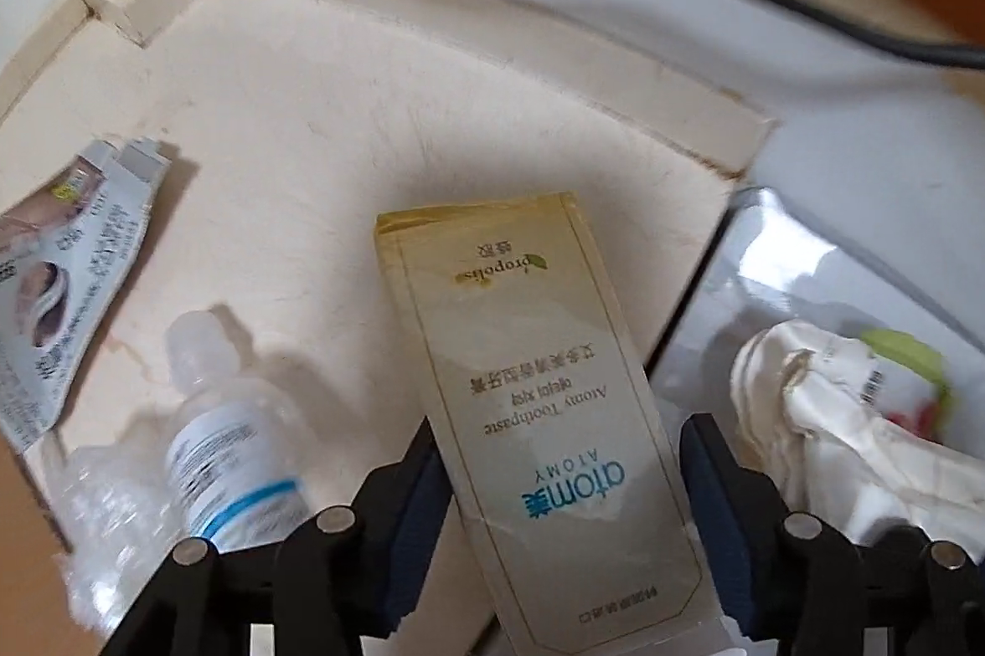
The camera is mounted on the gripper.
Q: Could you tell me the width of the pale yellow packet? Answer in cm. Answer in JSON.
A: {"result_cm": 4.7}
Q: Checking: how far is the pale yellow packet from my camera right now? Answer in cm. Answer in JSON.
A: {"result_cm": 10.8}
